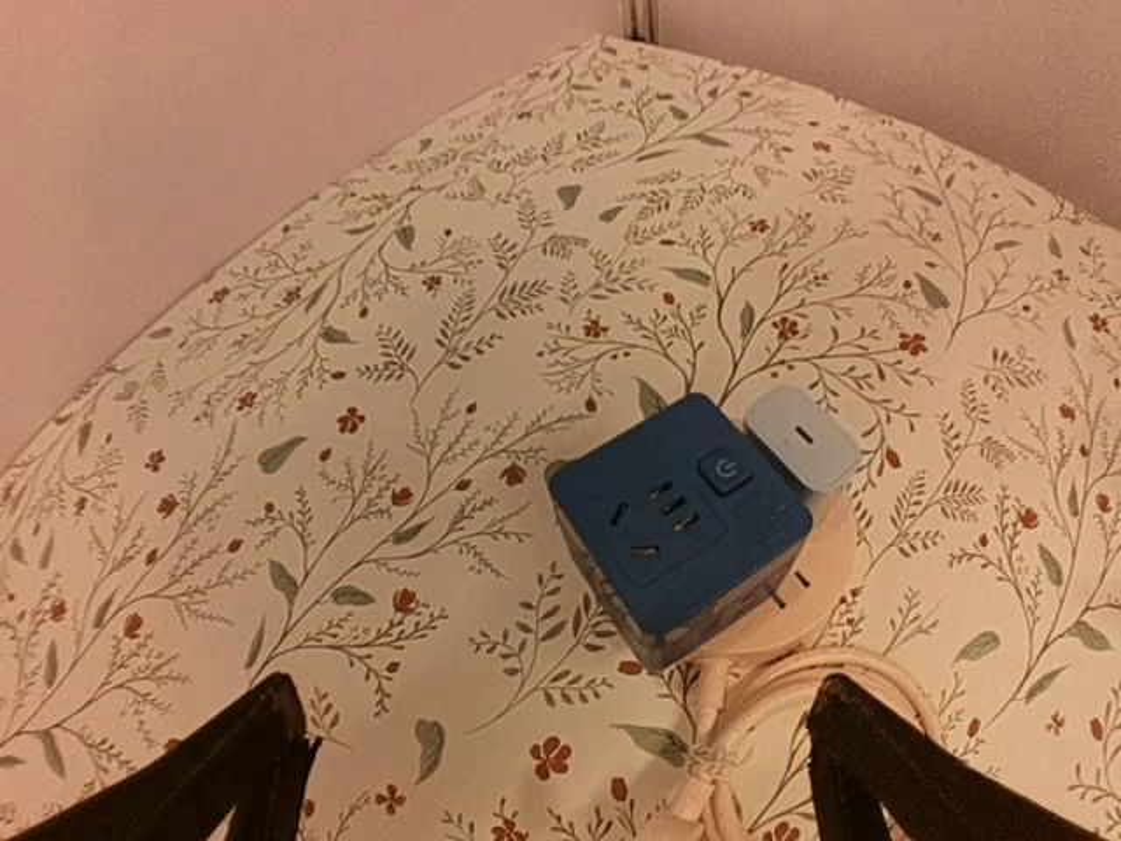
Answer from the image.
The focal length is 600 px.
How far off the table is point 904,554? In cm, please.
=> Relative to the table, the height of point 904,554 is 0.0 centimetres.
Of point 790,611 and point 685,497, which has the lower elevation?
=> The one that's lower is point 790,611.
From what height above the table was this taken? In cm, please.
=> The lens's height over the table is 24.3 centimetres.
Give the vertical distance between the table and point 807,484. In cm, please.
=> Measured up from the table, point 807,484 is at 7.2 centimetres.
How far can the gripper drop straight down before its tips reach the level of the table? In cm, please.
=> To bring its tips level with the table, the hand must descend 13.8 centimetres.
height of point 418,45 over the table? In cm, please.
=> Relative to the table, the height of point 418,45 is 7.5 centimetres.
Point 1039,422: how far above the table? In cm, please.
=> Point 1039,422 is 0.0 centimetres above the table.
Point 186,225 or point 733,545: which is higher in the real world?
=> The one that's higher is point 733,545.
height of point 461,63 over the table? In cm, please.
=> Measured up from the table, point 461,63 is at 3.9 centimetres.
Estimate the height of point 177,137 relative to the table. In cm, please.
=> Relative to the table, the height of point 177,137 is 11.2 centimetres.
